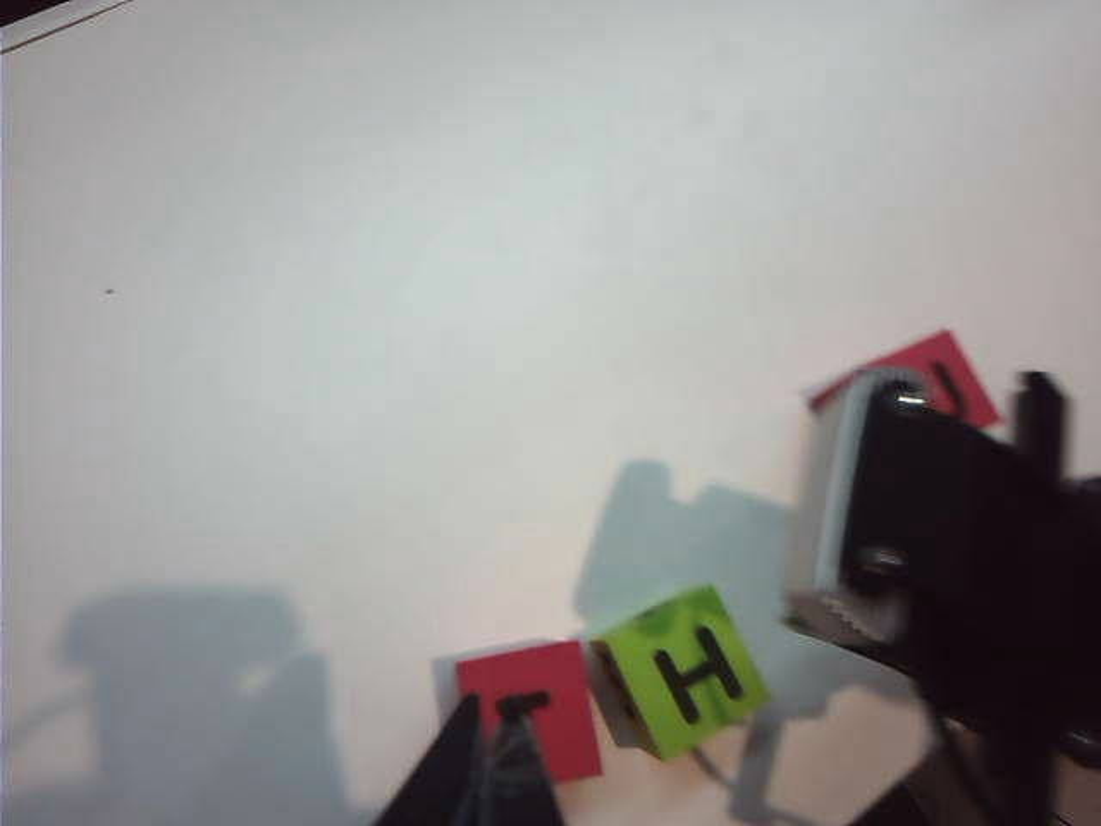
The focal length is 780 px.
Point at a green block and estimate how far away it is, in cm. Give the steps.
Position in the image: (678, 661)
Opposite edges: (649, 610), (715, 731)
Size in the image = √((715 − 649)² + (731 − 610)²) = 138 px
True size ≈ 5.1 cm
Distance = focal length × true size ÷ size in the image = 780 × 5.1 ÷ 138 = 28.8 cm
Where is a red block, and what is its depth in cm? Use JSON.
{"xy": [553, 670], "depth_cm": 30.2}
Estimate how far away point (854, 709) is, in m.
0.357
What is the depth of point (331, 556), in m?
0.354
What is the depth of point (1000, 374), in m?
0.410
